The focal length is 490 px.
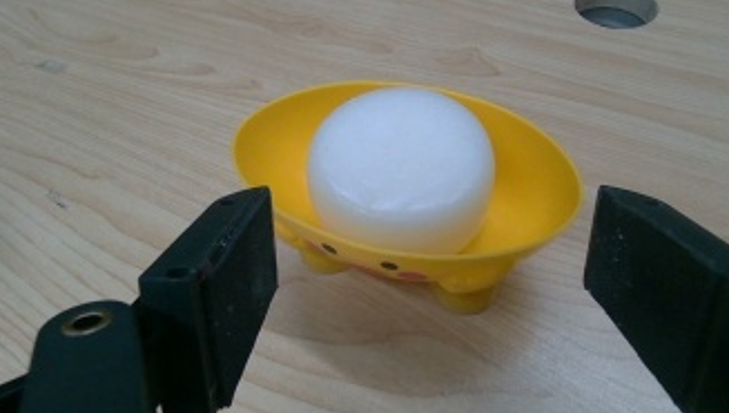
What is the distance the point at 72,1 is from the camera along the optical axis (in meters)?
0.381

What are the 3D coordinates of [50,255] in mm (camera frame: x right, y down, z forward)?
(-149, 23, 237)

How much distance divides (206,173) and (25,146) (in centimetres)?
11.9

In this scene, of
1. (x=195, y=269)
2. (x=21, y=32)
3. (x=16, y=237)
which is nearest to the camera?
(x=195, y=269)

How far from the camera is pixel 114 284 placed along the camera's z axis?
8.76 inches

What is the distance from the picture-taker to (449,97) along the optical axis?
183 mm

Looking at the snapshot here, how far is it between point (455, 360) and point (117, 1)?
1.187 ft

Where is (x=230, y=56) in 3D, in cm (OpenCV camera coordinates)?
(-8.5, -9.6, 31.3)

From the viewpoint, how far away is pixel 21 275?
23.3 cm

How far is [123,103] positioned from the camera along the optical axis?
0.298 metres

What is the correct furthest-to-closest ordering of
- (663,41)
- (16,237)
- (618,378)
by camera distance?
(663,41), (16,237), (618,378)

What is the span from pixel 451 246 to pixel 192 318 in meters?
0.102

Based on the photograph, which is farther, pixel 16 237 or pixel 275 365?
pixel 16 237

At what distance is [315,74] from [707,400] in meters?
0.260

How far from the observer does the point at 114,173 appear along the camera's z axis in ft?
0.867

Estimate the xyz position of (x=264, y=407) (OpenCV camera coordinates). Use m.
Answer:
(-0.037, 0.074, 0.182)

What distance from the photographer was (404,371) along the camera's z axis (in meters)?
0.182

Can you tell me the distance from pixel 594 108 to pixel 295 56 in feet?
0.586

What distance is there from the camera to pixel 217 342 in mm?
75

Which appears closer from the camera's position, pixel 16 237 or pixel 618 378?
pixel 618 378

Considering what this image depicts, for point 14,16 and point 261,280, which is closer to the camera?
point 261,280

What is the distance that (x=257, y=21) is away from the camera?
33.3cm

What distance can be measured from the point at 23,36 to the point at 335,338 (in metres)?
0.335
